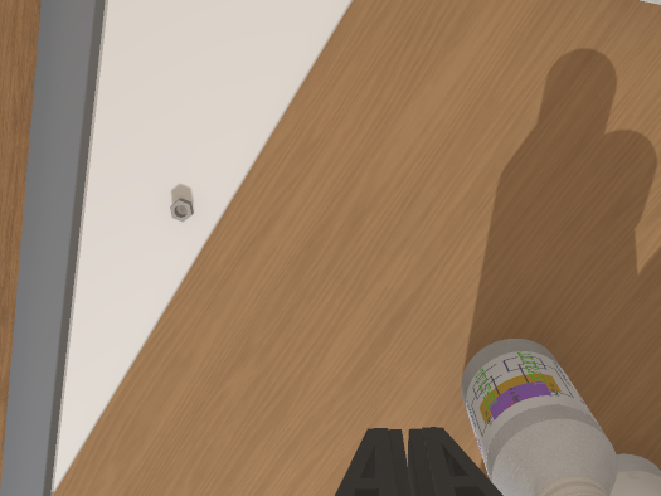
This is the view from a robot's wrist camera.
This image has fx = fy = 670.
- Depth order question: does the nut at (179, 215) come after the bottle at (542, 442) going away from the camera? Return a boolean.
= true
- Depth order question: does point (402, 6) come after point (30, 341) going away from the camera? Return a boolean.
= false
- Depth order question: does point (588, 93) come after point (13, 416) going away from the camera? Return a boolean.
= false
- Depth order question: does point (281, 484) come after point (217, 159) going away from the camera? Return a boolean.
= true
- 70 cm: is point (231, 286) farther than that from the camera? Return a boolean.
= false
